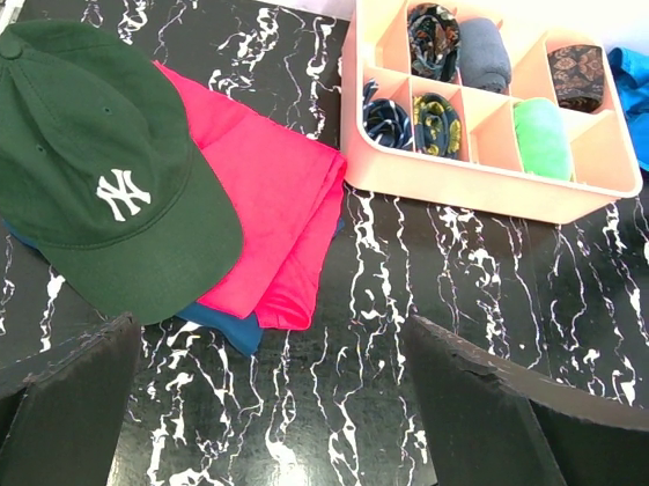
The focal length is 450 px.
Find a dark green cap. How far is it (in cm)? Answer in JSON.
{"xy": [91, 166], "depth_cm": 33.0}
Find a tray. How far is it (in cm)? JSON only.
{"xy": [488, 182], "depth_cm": 44.2}
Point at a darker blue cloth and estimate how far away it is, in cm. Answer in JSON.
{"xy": [629, 66], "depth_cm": 55.7}
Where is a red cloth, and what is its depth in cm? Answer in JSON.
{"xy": [280, 177], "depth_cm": 42.8}
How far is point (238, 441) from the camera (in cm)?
36.8
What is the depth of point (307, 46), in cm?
55.2
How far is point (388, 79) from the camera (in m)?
0.48
